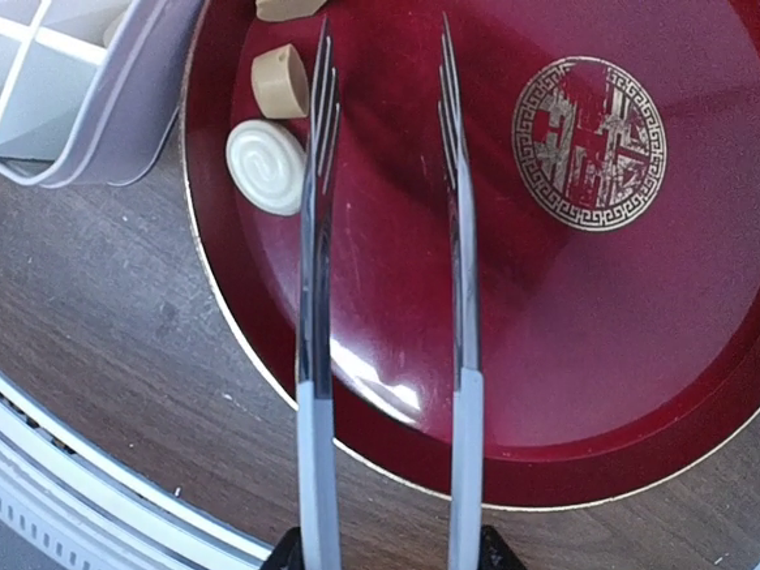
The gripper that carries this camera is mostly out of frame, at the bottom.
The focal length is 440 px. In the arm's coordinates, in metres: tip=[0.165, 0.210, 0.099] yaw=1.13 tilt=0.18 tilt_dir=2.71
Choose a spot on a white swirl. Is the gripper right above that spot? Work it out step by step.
White swirl: at (266, 159)
Going straight down, the gripper lands at: (390, 395)
Error right in the picture ~ -0.041 m
Error up in the picture ~ 0.094 m
Picture right, in the arm's axes = (cos(yaw), sin(yaw)) = (cos(1.13), sin(1.13)) = (0.427, 0.904)
Picture up, in the arm's axes = (-sin(yaw), cos(yaw)) = (-0.904, 0.427)
Move = error right * picture right + error up * picture up = -0.041 * (0.427, 0.904) + 0.094 * (-0.904, 0.427) = (-0.102, 0.003) m
New position = tip + move = (0.165, 0.210) + (-0.102, 0.003) = (0.063, 0.213) m
Length of the move = sqrt((-0.102)**2 + 0.003**2) = 0.102 m
Lined up (within 0.02 m)? 0.102 >= 0.02, so no
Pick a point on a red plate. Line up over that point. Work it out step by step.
Red plate: at (631, 124)
Going straight down, the gripper lands at: (390, 395)
Error right in the picture ~ 0.101 m
Error up in the picture ~ 0.112 m
Picture right, in the arm's axes = (cos(yaw), sin(yaw)) = (cos(1.13), sin(1.13)) = (0.427, 0.904)
Picture up, in the arm's axes = (-sin(yaw), cos(yaw)) = (-0.904, 0.427)
Move = error right * picture right + error up * picture up = 0.101 * (0.427, 0.904) + 0.112 * (-0.904, 0.427) = (-0.058, 0.139) m
New position = tip + move = (0.165, 0.210) + (-0.058, 0.139) = (0.107, 0.349) m
Length of the move = sqrt((-0.058)**2 + 0.139**2) = 0.151 m
Lined up before moving (within 0.02 m)? 0.151 >= 0.02, so no
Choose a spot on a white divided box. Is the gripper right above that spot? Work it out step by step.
White divided box: at (41, 59)
Going straight down, the gripper lands at: (390, 395)
Error right in the picture ~ -0.120 m
Error up in the picture ~ 0.139 m
Picture right, in the arm's axes = (cos(yaw), sin(yaw)) = (cos(1.13), sin(1.13)) = (0.427, 0.904)
Picture up, in the arm's axes = (-sin(yaw), cos(yaw)) = (-0.904, 0.427)
Move = error right * picture right + error up * picture up = -0.120 * (0.427, 0.904) + 0.139 * (-0.904, 0.427) = (-0.177, -0.049) m
New position = tip + move = (0.165, 0.210) + (-0.177, -0.049) = (-0.012, 0.161) m
Length of the move = sqrt((-0.177)**2 + (-0.049)**2) = 0.184 m
Lined up (within 0.02 m)? 0.184 >= 0.02, so no
